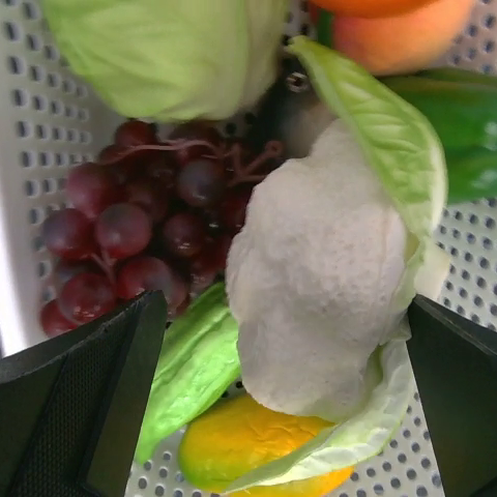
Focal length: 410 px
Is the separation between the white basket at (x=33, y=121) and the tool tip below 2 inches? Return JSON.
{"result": false}

